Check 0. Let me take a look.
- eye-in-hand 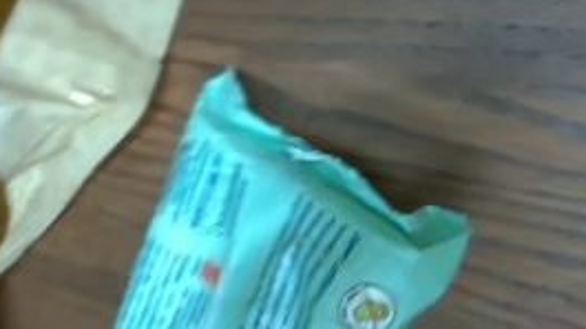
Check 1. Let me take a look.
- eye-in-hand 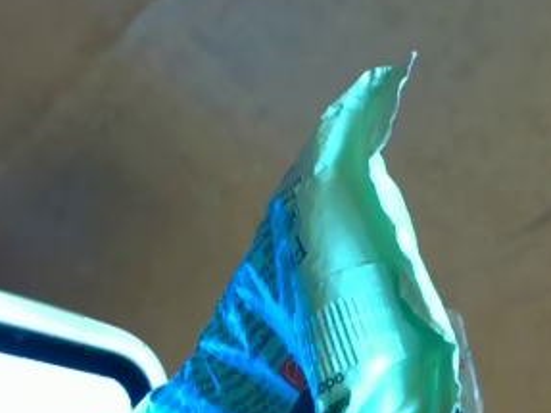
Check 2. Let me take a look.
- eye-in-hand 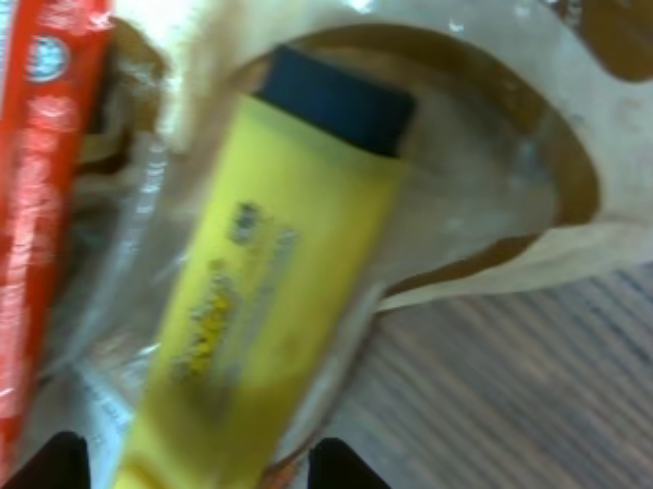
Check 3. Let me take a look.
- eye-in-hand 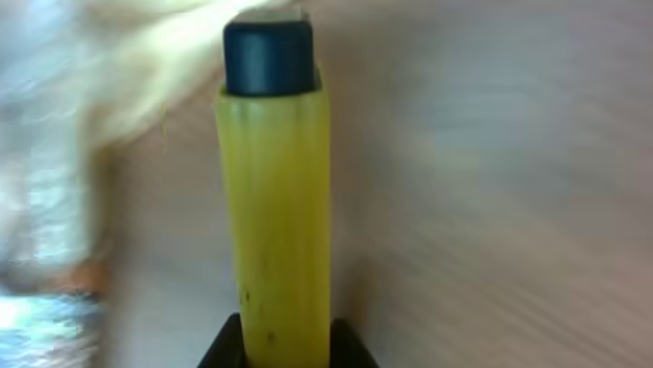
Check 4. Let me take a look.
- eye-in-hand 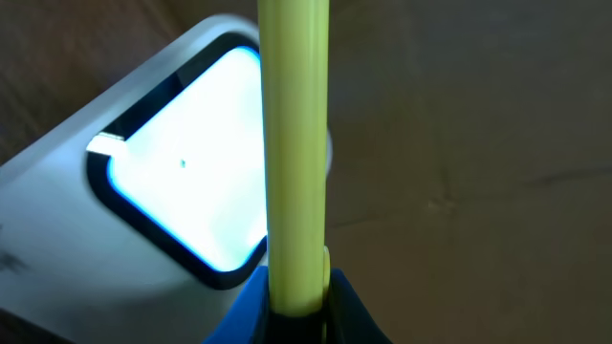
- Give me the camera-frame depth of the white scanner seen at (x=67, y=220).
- I'd say 8.1 centimeters.
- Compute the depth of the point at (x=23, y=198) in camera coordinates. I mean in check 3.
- It's roughly 13.0 centimeters from the lens.
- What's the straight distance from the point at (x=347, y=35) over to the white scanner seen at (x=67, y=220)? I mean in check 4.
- I'd say 16.5 centimeters.
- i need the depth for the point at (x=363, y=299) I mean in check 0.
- Around 16.3 centimeters.
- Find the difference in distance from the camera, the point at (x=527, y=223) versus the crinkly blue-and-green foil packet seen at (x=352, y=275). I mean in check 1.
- It's 12.9 centimeters farther away.
